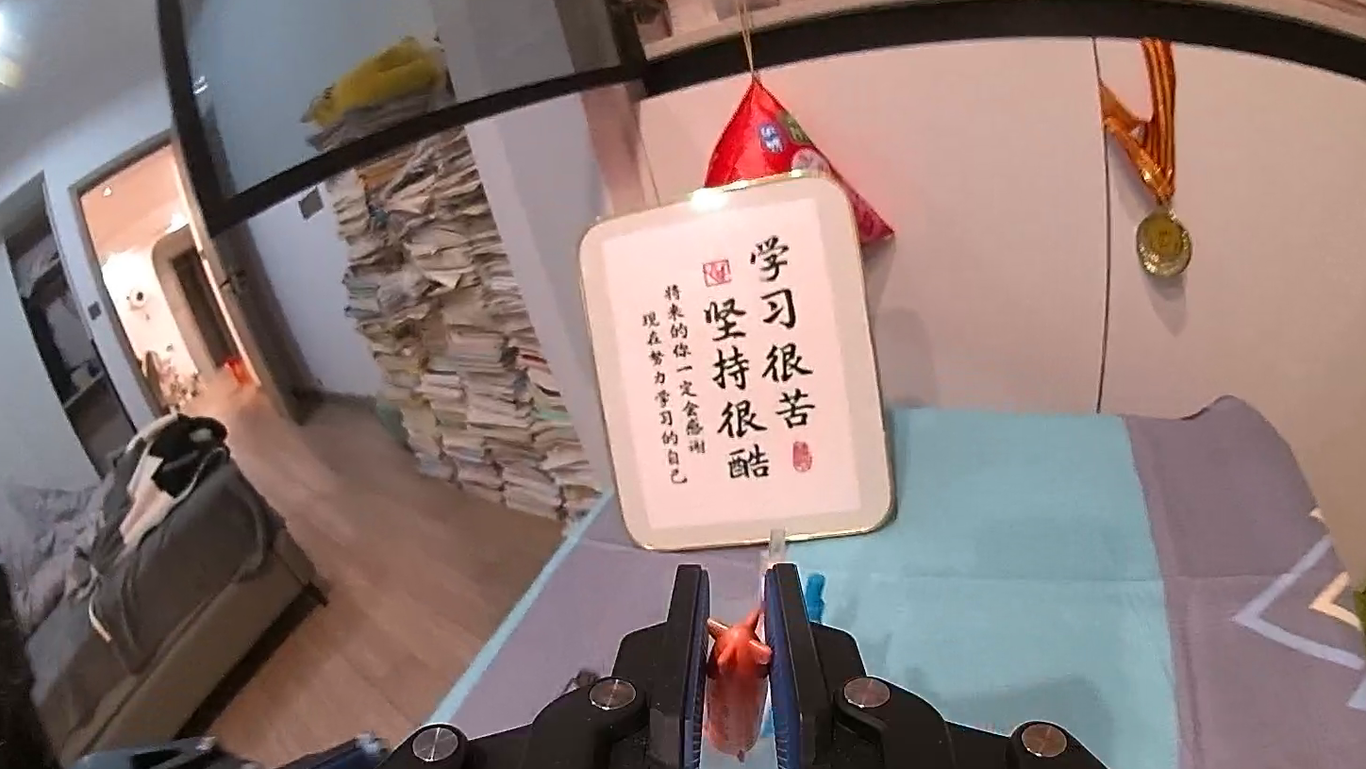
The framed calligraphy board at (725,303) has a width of 190mm.
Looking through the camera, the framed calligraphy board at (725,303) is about 377mm away.
